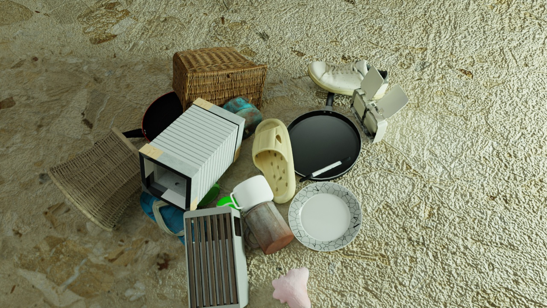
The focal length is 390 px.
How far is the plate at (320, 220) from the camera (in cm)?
102.0
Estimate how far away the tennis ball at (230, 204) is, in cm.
104.4
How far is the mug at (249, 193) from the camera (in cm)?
101.7
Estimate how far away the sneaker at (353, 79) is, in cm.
113.8
